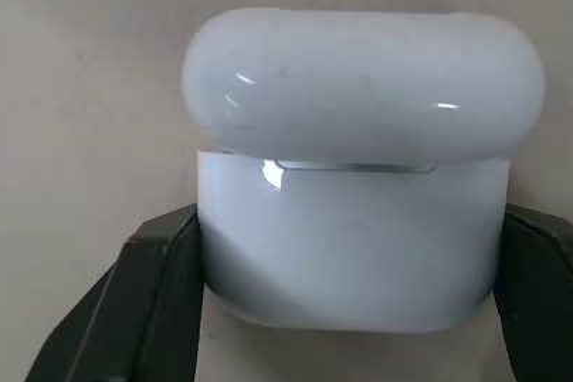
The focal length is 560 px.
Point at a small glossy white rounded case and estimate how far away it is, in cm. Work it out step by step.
Location: (352, 206)
Endpoints: (358, 328), (365, 12)
Apparent span = sqrt((365 - 358)**2 + (328 - 12)**2) = 316 px
Physical span ~ 4.5 cm
Distance = focal length * physical span / apparent span = 560 * 4.5 / 316 = 8.0 cm
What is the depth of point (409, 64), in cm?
7.0
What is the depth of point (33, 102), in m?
0.100
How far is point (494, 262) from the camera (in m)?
0.089
